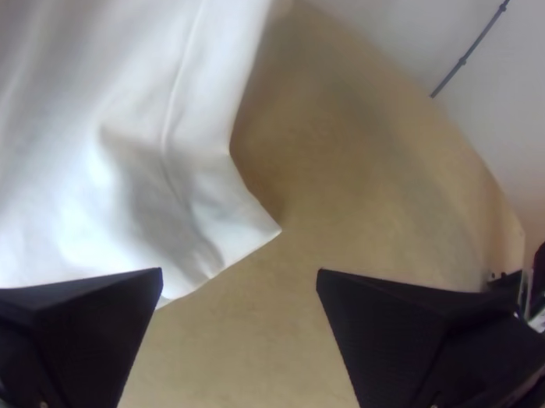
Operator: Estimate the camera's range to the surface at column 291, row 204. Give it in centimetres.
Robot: 19.2cm.
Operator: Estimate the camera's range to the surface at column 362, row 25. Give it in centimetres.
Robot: 114.4cm.
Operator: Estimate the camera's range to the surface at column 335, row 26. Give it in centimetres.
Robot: 38.7cm.
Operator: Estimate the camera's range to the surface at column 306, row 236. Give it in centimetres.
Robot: 18.5cm.
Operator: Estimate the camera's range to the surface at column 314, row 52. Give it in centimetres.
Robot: 30.9cm.
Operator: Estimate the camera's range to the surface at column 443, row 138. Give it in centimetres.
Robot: 32.6cm.
